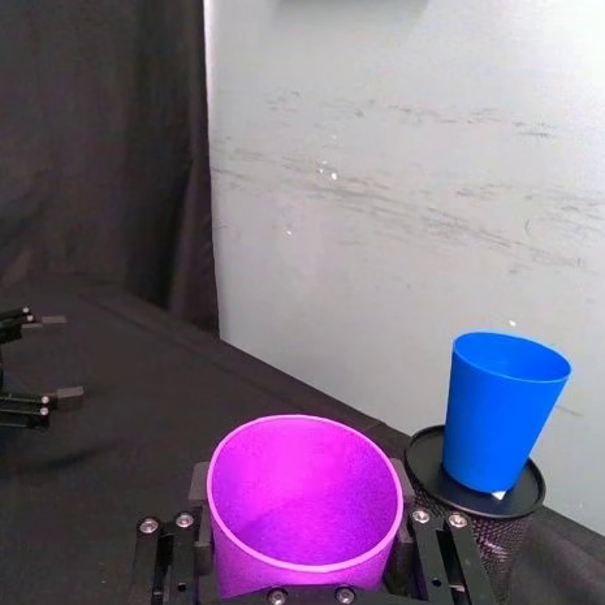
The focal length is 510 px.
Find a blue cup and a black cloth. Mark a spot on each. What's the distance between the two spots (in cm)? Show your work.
Blue cup: at (509, 380), depth ~ 26.5 cm
Black cloth: at (37, 545), depth ~ 36.2 cm
Difference in the image plane ~ 31.7 cm
Depth difference = 36.2 - 26.5 = 9.7 cm
Distance = sqrt(difference in the image plane**2 + depth difference**2) = sqrt(31.7**2 + 9.7**2) = 33.2 cm
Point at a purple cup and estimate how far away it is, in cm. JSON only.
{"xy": [303, 493], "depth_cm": 16.7}
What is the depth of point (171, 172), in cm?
94.8
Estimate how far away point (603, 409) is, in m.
0.62
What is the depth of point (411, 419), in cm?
83.5
